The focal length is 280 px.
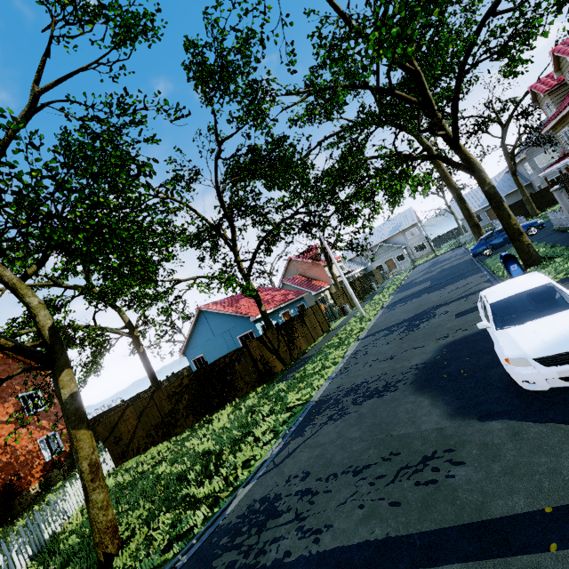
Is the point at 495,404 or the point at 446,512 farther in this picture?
the point at 495,404

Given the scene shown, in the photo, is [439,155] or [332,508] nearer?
[332,508]

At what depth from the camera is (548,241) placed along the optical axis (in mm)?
15367

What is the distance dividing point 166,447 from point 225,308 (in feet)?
45.8

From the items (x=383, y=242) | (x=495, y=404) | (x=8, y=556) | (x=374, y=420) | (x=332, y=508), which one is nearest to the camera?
(x=332, y=508)

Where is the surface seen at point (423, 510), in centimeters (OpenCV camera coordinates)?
(191, 310, 390)

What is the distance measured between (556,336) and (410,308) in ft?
41.1

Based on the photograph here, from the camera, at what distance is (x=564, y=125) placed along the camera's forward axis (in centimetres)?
2002

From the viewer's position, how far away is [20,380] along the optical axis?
714 inches

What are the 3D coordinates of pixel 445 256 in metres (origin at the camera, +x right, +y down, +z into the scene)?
(20.54, -3.57, 36.22)

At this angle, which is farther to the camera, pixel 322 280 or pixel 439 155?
pixel 322 280

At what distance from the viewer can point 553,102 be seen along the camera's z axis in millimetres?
19844

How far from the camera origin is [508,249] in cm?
1912

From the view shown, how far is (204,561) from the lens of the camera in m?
5.05

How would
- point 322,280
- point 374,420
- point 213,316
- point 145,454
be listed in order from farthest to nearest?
point 322,280
point 213,316
point 145,454
point 374,420

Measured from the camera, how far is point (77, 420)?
6.87 metres

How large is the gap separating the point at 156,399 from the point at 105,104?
1283cm

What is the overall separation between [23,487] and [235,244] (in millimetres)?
17564

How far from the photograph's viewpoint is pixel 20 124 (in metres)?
4.39

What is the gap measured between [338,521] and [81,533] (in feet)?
28.3

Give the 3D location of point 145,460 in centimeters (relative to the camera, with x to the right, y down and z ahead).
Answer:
(-584, 737, 1195)

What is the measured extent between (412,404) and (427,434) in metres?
1.26

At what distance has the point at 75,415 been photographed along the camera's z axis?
6.88 meters
